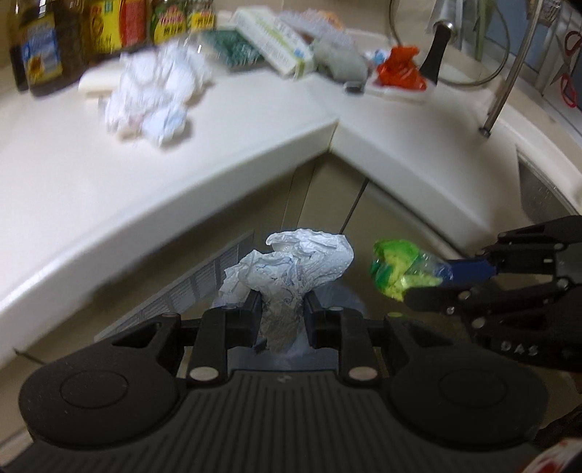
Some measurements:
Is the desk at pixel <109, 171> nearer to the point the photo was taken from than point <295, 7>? yep
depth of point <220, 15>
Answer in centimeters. About 41.8 centimeters.
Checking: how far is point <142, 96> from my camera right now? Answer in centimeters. About 18.0 centimeters from the camera.
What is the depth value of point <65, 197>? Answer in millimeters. 147 millimeters from the camera.
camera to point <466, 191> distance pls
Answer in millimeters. Its depth is about 228 millimeters.
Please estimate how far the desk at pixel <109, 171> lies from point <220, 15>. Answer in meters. It comes to 0.472 meters.
